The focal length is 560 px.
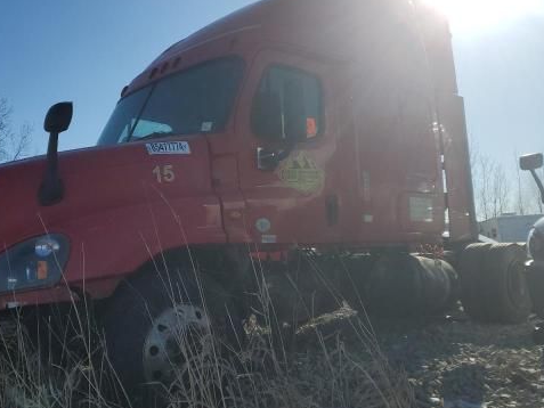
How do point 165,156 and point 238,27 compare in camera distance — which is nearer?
point 165,156

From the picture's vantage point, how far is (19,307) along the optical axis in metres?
3.52

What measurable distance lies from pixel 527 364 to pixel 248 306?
8.09 feet

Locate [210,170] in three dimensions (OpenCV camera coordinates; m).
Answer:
(-0.48, -0.26, 4.34)

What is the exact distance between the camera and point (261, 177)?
15.0 feet

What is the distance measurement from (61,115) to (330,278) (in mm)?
3076

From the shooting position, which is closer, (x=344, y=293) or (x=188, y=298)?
(x=188, y=298)

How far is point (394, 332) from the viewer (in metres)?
6.64

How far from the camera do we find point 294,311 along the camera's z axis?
484 centimetres

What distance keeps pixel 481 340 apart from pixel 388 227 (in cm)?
161

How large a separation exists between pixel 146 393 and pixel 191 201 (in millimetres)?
1355

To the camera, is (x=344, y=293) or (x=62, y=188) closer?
(x=62, y=188)

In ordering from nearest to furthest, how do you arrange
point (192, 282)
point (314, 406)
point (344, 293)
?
point (314, 406) → point (192, 282) → point (344, 293)

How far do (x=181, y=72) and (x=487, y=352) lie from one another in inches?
152

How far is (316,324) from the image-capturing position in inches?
247

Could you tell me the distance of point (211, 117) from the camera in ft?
14.9

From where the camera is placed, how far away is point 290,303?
4893 millimetres

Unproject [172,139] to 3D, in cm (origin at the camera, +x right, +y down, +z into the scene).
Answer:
(-77, -50, 428)

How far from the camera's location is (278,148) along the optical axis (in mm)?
4592

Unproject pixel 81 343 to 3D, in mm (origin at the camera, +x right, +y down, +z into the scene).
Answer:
(-1299, 952, 3791)

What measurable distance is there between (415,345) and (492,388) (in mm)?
1582

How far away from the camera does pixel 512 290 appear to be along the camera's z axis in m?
7.50

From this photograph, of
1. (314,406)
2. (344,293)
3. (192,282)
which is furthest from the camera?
(344,293)
